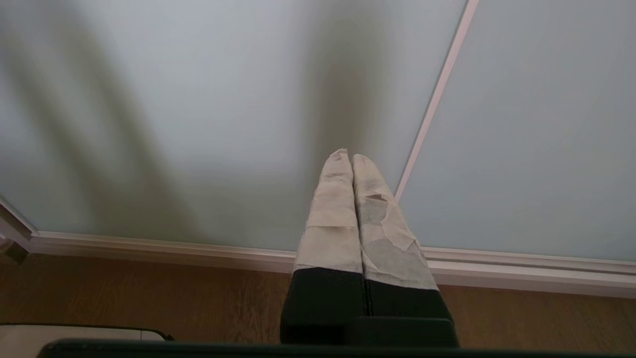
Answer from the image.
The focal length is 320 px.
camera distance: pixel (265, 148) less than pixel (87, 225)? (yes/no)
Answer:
yes
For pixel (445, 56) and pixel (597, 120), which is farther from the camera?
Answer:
pixel (597, 120)
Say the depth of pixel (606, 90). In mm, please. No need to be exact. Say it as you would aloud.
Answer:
four hundred thirty-seven millimetres
